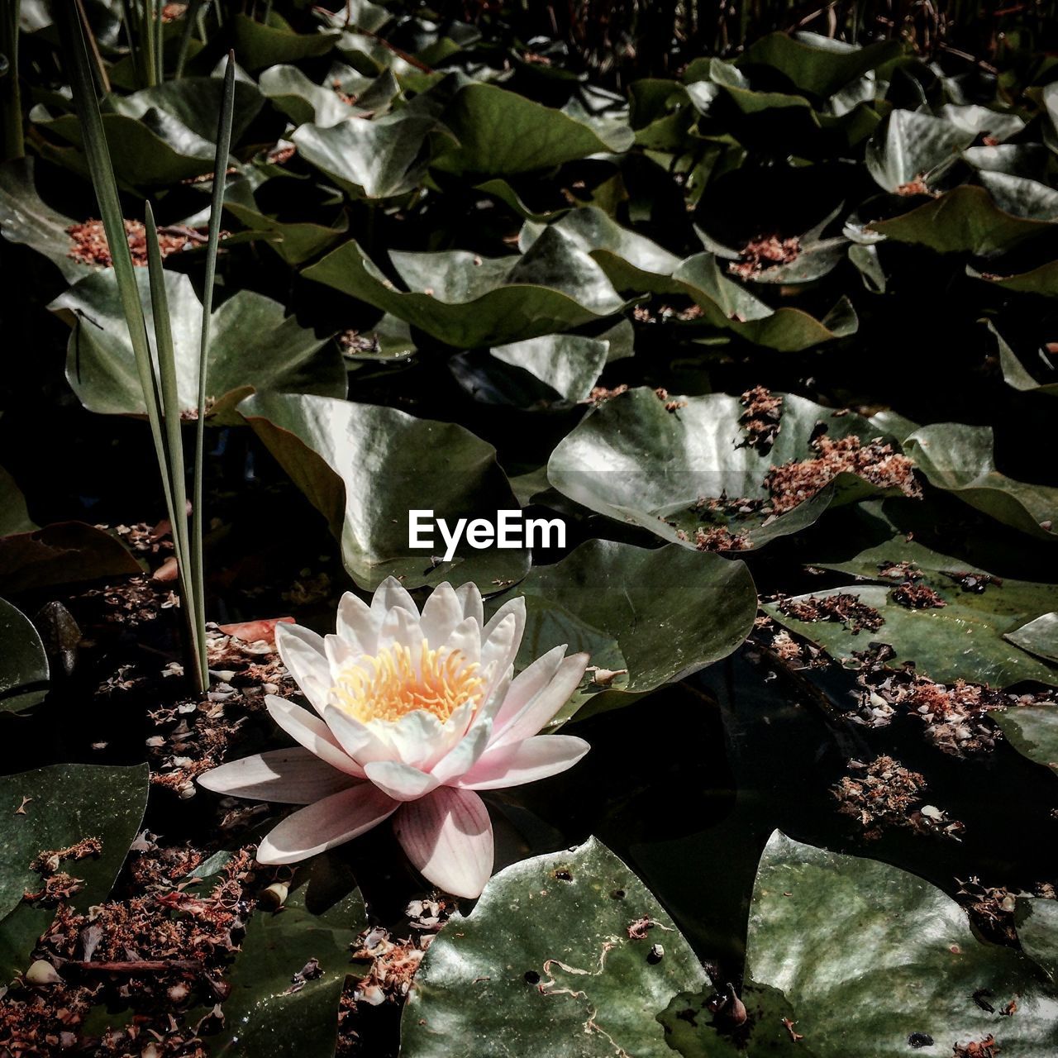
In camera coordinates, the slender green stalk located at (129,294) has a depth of 471 mm.
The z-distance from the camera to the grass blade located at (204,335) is 502 mm.
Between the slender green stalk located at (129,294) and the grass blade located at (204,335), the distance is 37 mm.
